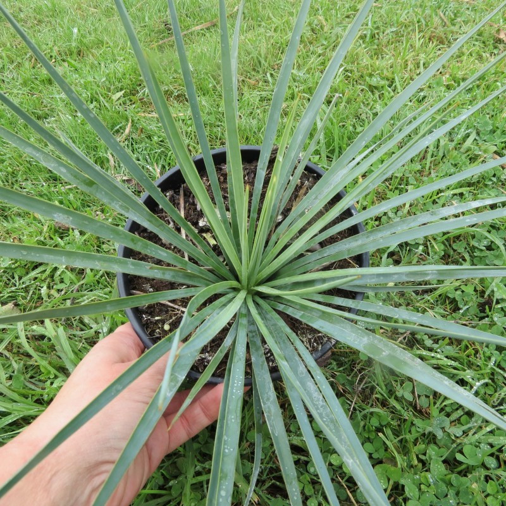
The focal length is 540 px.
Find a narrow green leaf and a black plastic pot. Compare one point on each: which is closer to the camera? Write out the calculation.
Narrow green leaf: at (271, 199), depth ≈ 33.9 cm
Black plastic pot: at (176, 182), depth ≈ 46.3 cm
Compare the depths: 33.9 < 46.3
Closer: narrow green leaf
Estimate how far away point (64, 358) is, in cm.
47.9
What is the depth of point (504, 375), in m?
0.47
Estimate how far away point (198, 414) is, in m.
0.42
